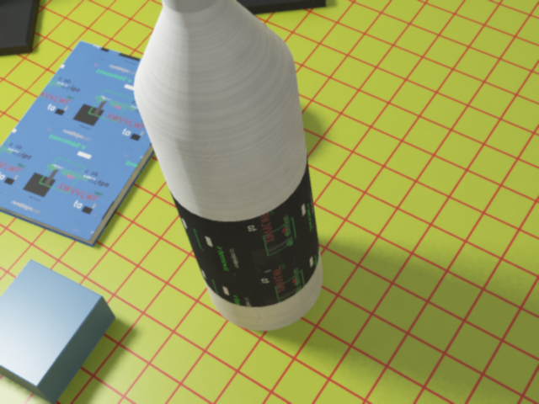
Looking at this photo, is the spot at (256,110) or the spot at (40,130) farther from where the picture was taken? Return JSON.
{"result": "spot at (40,130)"}

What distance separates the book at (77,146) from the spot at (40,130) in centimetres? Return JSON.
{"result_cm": 4.1}

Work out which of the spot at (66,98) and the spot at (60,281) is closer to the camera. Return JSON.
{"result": "spot at (60,281)"}

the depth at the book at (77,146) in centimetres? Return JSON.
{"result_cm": 73.4}

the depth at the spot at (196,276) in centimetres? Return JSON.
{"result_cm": 66.6}

